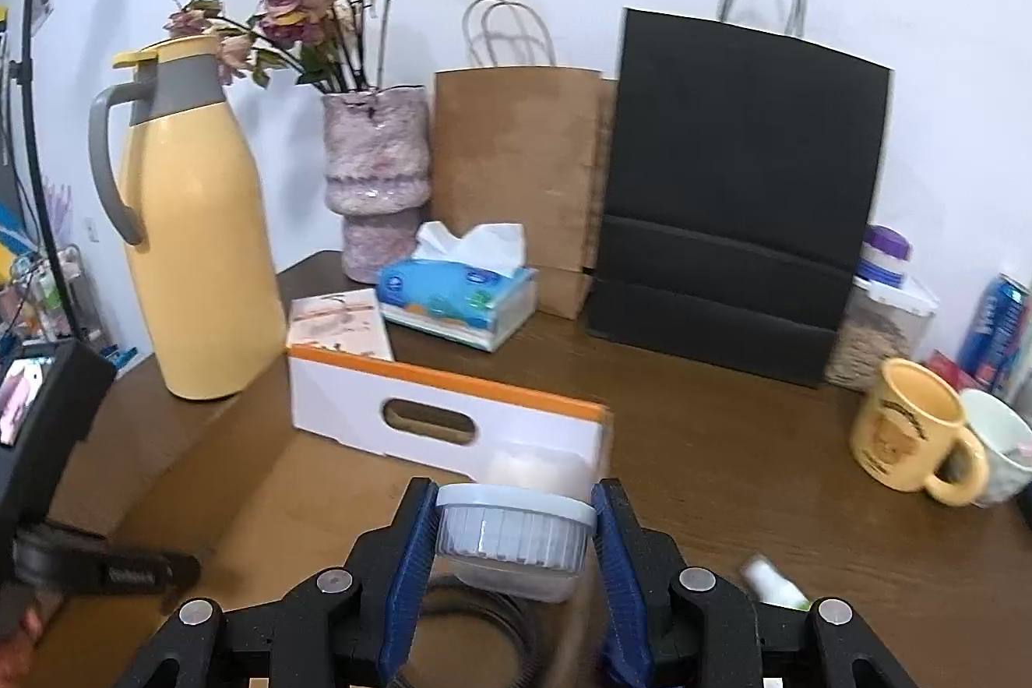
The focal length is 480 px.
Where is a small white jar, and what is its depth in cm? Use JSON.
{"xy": [514, 534], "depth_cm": 9.7}
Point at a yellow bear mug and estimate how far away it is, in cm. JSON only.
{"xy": [912, 432], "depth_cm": 27.6}
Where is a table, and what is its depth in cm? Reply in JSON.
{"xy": [873, 584], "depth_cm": 23.0}
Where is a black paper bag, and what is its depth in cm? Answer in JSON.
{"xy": [744, 218], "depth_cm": 37.7}
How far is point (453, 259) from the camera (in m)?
0.486
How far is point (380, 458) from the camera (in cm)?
32.4
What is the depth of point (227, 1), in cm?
51.3
